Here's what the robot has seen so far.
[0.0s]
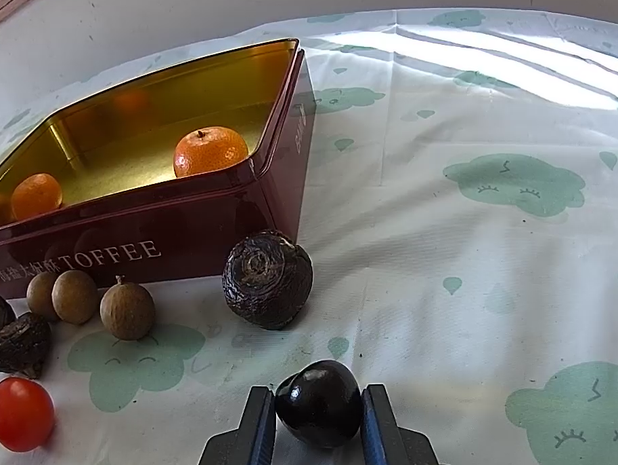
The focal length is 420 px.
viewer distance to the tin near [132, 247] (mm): 172
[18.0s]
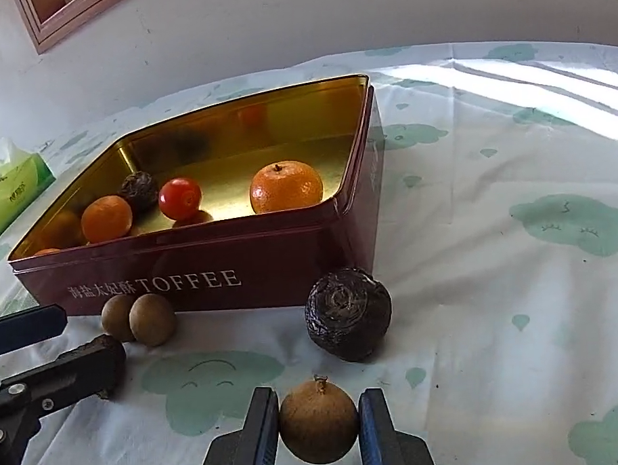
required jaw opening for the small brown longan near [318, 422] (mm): 23
